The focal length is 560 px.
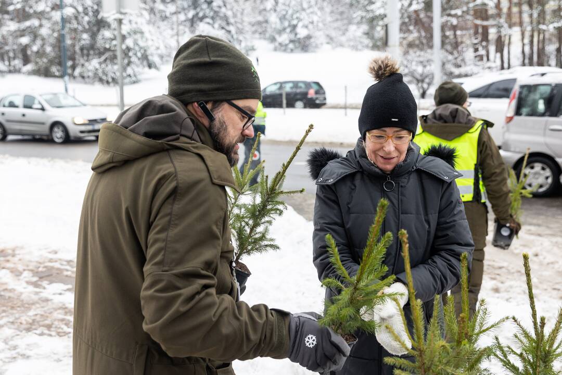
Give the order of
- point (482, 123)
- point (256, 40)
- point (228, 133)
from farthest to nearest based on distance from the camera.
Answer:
1. point (256, 40)
2. point (482, 123)
3. point (228, 133)

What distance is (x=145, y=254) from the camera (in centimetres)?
160

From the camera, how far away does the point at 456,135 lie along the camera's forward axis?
4.07 metres

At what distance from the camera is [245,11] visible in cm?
6012

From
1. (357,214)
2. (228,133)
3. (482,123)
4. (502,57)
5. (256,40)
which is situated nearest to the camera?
(228,133)

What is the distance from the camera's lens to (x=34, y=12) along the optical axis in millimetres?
42312

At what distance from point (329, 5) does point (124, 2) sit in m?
56.6

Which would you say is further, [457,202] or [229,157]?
[457,202]

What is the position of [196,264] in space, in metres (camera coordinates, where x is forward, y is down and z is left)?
(1.51, 0.21, 0.23)

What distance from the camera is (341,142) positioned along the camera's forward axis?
16359 mm

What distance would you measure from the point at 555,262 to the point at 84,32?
4103 cm

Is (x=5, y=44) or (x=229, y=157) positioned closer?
(x=229, y=157)

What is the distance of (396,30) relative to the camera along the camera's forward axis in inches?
323

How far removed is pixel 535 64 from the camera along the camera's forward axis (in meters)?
32.9

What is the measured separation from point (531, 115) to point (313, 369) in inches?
348

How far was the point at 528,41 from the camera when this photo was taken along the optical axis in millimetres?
35406

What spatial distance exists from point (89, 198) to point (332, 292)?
1.25 meters

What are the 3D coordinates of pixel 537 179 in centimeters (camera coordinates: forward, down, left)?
(944, -13, -435)

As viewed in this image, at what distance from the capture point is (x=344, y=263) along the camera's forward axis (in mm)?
2422

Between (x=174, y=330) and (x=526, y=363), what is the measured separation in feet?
3.42

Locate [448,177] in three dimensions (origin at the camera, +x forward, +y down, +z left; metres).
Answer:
(2.51, -0.04, -0.75)

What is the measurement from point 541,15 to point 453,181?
32738 mm

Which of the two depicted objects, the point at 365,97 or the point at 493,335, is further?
the point at 493,335
